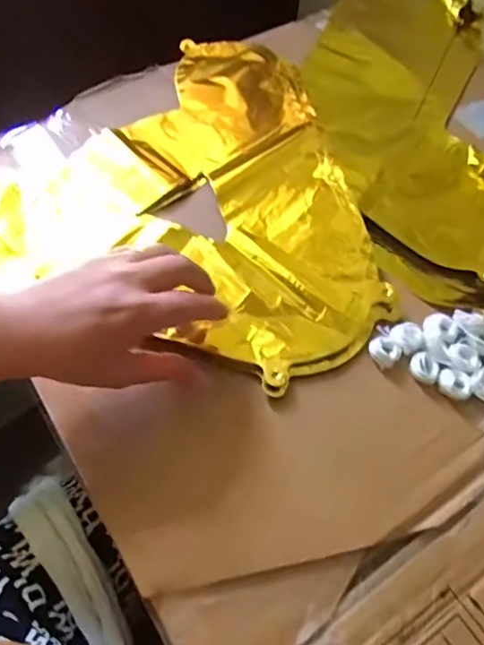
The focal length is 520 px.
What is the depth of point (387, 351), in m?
0.363
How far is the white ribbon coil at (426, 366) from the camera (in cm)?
35.9
